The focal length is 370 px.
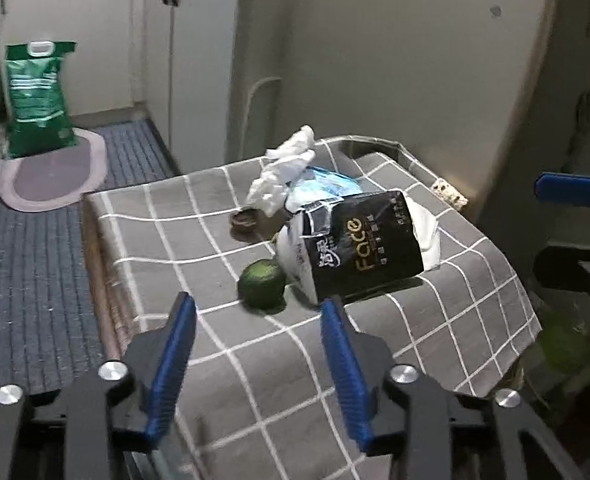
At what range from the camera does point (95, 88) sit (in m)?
1.166

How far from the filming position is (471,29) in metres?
0.267

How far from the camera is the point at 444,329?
0.207 m

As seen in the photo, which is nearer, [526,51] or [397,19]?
[526,51]

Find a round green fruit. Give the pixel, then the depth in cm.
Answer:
(261, 285), 19.8 cm

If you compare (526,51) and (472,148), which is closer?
(526,51)

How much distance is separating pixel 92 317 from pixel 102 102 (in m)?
0.976

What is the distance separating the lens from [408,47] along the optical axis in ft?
1.102

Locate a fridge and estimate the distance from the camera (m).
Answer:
[426,13], 0.300 m

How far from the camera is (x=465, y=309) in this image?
0.721 ft

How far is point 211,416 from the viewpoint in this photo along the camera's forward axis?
13.7 cm

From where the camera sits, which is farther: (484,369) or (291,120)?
(291,120)

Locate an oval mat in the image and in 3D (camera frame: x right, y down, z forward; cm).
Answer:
(53,174), at (-78.0, -20.3, 98.0)

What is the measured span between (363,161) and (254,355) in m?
0.237

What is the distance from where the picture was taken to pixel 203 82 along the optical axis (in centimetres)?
69.1

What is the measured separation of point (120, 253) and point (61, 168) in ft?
3.554

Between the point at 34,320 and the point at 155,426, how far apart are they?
74.4 centimetres

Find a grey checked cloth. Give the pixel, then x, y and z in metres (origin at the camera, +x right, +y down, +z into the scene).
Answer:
[296,387], at (0.002, 0.068, 0.159)

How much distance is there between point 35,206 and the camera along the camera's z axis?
85.1 centimetres

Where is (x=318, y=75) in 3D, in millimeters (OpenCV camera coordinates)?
(37, -233, 483)

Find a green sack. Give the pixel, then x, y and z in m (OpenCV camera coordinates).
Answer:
(38, 97), at (-0.882, -0.485, 0.960)

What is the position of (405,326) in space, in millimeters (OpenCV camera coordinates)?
(63, 49, 197)
